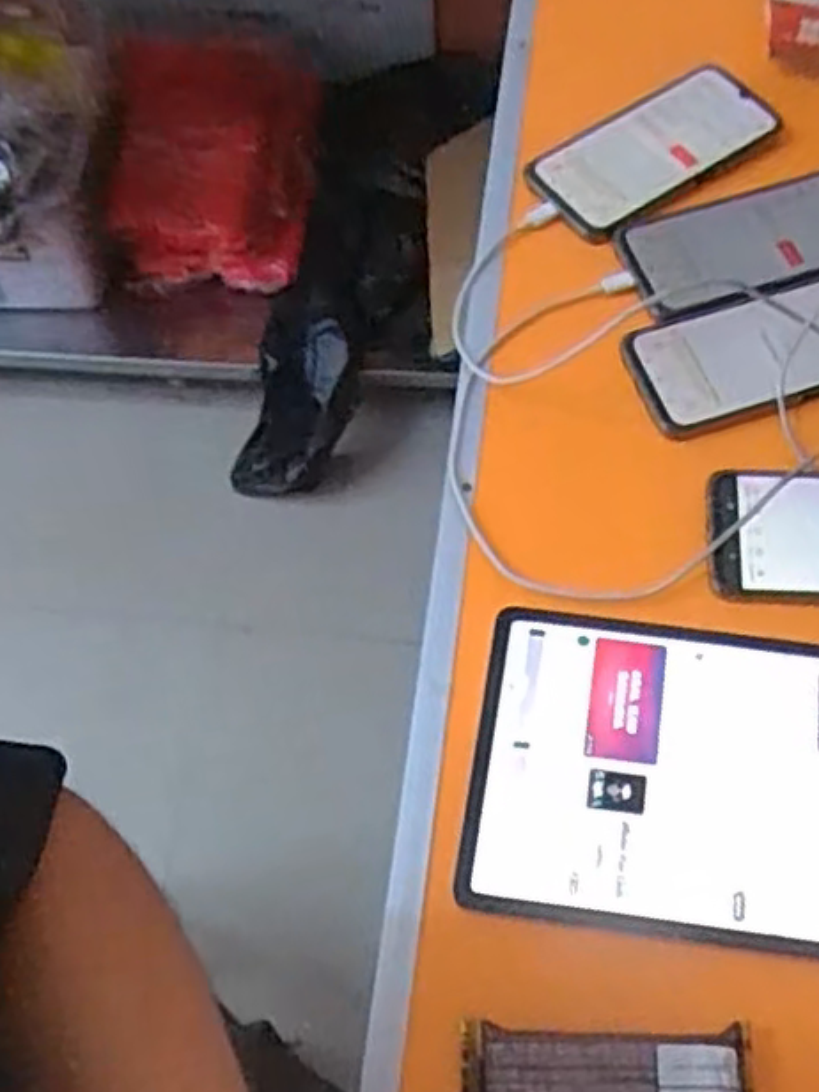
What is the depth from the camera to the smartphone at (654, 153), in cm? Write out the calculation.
Edges: (553, 208), (748, 90)
Real size across the line of sight ≈ 15.1 cm
Size in the image = √((748 - 553)² + (208 - 90)²) = 228 px
Focal length ≈ 1090 px
Depth = focal length · real size / size in the image = 1090 · 15.1 / 228 = 72.2 cm
